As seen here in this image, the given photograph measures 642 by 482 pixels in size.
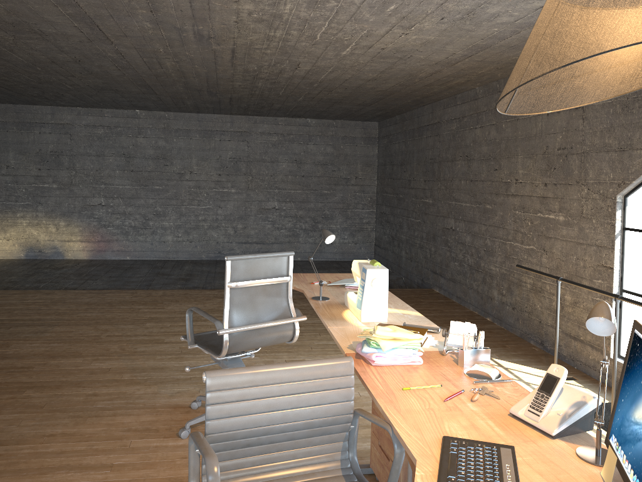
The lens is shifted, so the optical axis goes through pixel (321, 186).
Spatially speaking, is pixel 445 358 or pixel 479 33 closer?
pixel 445 358

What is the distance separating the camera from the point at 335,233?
10249 millimetres

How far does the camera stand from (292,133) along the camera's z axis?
10072 mm

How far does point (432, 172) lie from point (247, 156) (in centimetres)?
373

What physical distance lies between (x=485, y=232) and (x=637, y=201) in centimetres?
2335

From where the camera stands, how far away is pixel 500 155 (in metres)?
5.68

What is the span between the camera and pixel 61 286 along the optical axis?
23.7 feet

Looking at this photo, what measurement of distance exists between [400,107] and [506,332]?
3864mm

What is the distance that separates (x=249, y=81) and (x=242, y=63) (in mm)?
980

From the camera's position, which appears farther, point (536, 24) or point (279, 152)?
point (279, 152)

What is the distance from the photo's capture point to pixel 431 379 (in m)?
1.97

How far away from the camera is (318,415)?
1.74 m

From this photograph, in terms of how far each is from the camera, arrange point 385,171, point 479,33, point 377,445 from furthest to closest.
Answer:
point 385,171
point 479,33
point 377,445

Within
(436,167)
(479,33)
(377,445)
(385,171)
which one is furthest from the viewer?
(385,171)

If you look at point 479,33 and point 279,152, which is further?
point 279,152

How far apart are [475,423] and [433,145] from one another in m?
6.14

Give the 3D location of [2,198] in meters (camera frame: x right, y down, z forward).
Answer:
(-5.35, 0.19, 9.28)

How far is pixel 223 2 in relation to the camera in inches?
136

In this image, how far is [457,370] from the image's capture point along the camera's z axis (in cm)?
207

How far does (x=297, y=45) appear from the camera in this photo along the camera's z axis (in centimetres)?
452

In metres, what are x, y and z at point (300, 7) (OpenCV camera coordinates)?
(-0.13, -1.14, 3.51)

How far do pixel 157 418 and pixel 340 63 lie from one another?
3.37 m

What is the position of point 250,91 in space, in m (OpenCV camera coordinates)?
(-0.90, -1.22, 7.05)
